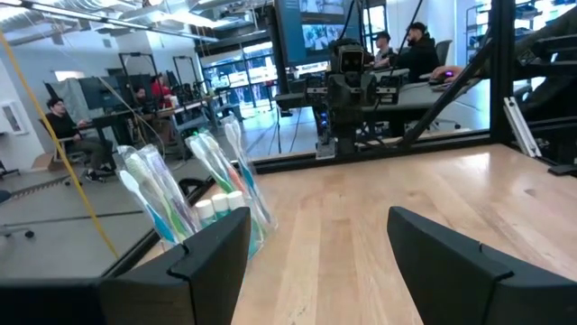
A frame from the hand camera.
[request] I need the approach-axis distance from the fingertips to the toothbrush located at x=159, y=220. Report lengths in centimeters. Tell me briefly.
[reply] About 19.8 cm along the axis.
[request] which direction should the robot hand go, and how much, to face the toothbrush located at x=159, y=220 straight on
Report lengths in centimeters. Tell me briefly.
[reply] Roughly 16.4 cm to the left and 12.0 cm down.
